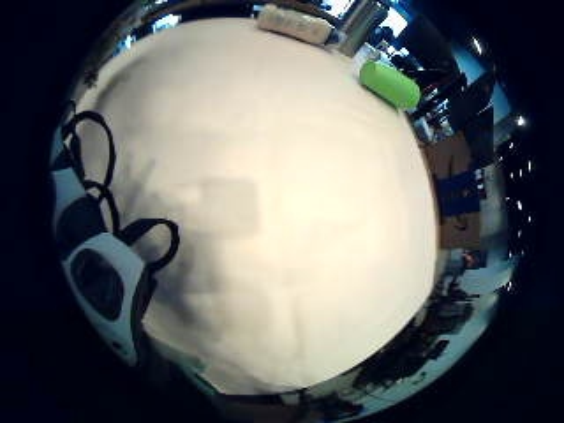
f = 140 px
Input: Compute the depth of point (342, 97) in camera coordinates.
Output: 165mm or so.
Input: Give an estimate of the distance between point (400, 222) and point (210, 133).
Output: I get 247mm.
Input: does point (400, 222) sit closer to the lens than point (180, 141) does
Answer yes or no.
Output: no
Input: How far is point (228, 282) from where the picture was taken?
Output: 86mm from the camera.
